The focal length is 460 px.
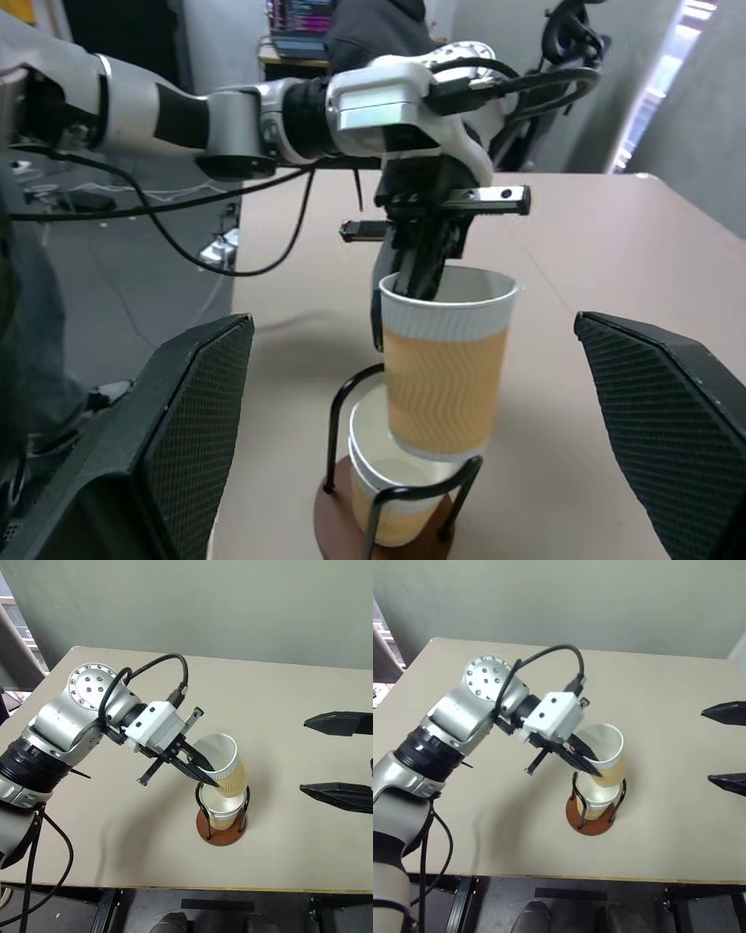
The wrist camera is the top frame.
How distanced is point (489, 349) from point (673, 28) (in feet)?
3.95

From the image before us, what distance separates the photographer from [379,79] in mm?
204

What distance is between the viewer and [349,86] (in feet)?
0.69

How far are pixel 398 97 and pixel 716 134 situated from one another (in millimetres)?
1079

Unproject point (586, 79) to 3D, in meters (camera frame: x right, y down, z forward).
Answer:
(0.105, -0.100, 0.224)

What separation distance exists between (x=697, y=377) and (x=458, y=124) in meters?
0.18

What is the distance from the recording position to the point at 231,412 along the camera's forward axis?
0.09 m

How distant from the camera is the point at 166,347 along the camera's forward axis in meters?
0.08

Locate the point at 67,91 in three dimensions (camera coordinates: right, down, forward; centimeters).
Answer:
(-18.6, -12.0, 28.5)

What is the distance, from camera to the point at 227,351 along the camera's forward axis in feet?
0.28

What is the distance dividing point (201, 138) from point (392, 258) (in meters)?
0.19

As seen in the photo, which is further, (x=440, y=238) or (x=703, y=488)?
(x=440, y=238)

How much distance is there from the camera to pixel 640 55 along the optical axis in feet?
3.69

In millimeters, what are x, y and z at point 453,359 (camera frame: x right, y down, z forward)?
(41, 36, 222)

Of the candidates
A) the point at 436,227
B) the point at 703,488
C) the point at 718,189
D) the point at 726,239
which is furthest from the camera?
the point at 718,189

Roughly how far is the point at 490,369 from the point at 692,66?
114.1 centimetres

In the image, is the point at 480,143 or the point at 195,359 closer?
the point at 195,359

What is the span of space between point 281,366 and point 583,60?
0.96m

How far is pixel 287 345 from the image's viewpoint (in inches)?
17.90

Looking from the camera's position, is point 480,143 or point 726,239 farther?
point 726,239

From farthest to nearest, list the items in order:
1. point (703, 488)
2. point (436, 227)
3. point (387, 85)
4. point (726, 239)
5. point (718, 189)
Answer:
1. point (718, 189)
2. point (726, 239)
3. point (436, 227)
4. point (387, 85)
5. point (703, 488)

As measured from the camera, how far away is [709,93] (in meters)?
0.98

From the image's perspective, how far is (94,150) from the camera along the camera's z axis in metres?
0.32
